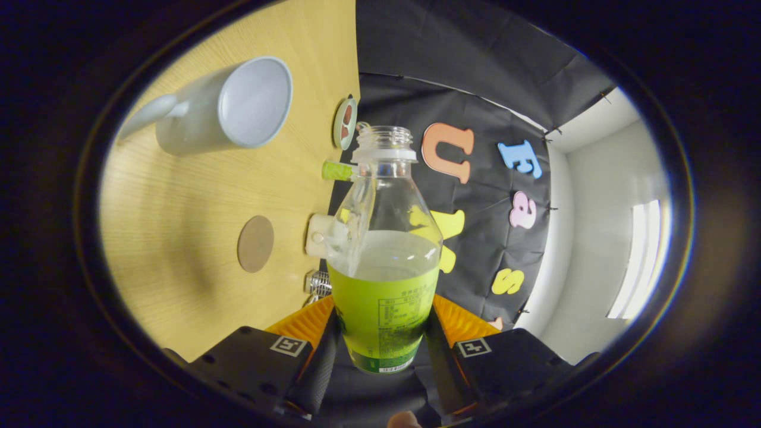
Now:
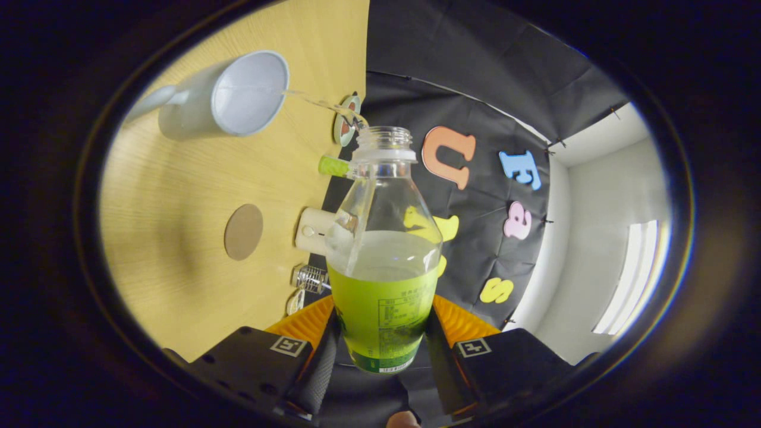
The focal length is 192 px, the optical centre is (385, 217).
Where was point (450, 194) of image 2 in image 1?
[454, 189]
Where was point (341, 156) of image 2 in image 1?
[342, 159]
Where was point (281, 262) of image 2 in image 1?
[293, 270]
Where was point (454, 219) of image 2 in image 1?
[459, 213]
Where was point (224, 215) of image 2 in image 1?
[234, 228]
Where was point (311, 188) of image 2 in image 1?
[317, 194]
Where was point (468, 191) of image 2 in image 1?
[470, 185]
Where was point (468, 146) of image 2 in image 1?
[467, 140]
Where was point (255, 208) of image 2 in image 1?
[265, 219]
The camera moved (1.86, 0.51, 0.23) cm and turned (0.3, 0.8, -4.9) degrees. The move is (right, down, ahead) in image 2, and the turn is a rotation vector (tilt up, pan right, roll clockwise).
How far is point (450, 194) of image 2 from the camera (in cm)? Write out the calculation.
In image 1: (454, 189)
Lens distortion: small
Without the rotation = (454, 189) rotated by (-0.3, -0.8, 4.9) degrees = (453, 196)
Disparity in x = 453 - 450 = 3 px, too small to triangulate
Estimated depth ≈ 86.8 cm
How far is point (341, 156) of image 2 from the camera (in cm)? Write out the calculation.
In image 1: (342, 159)
Lens distortion: too large to triangulate
Estimated depth ≈ 80.5 cm
